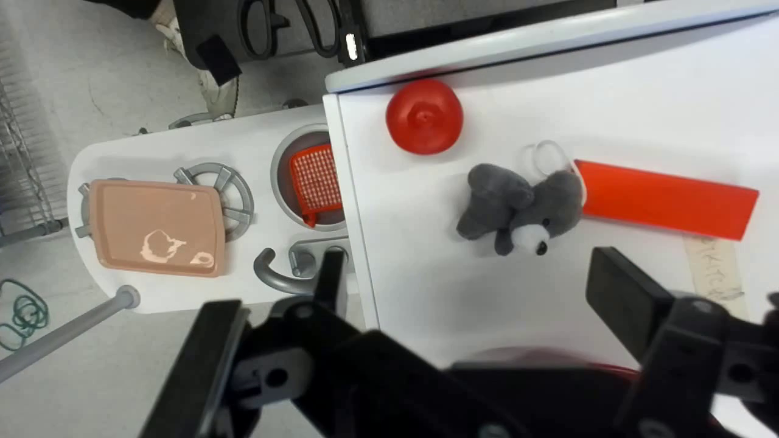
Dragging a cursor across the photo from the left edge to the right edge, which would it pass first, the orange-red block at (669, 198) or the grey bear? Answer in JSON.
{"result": "the grey bear"}

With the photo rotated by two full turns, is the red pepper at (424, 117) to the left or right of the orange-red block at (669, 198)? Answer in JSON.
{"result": "left"}

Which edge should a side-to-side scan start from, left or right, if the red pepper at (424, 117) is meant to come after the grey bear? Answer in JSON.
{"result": "right"}

